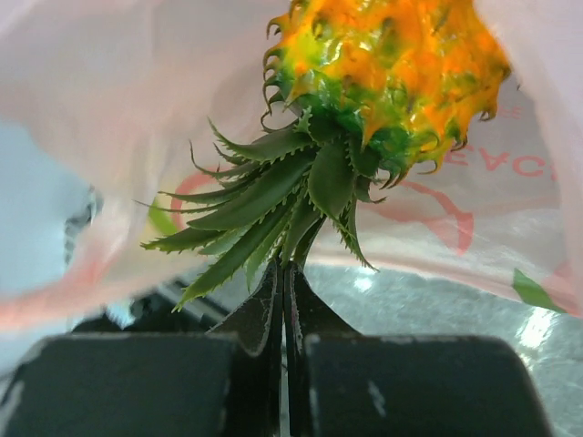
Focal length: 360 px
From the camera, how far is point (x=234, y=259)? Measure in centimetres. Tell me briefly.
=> Point (x=234, y=259) sits 14.3 cm from the camera.
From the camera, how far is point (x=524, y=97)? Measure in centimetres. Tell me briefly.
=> Point (x=524, y=97) sits 24.8 cm from the camera.
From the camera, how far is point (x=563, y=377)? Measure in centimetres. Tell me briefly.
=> Point (x=563, y=377) sits 26.8 cm from the camera.
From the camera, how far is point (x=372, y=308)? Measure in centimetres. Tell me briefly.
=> Point (x=372, y=308) sits 34.6 cm from the camera.
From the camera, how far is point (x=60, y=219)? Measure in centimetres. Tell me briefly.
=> Point (x=60, y=219) sits 65.1 cm from the camera.
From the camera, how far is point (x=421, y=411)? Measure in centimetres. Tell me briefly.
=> Point (x=421, y=411) sits 3.0 cm from the camera.
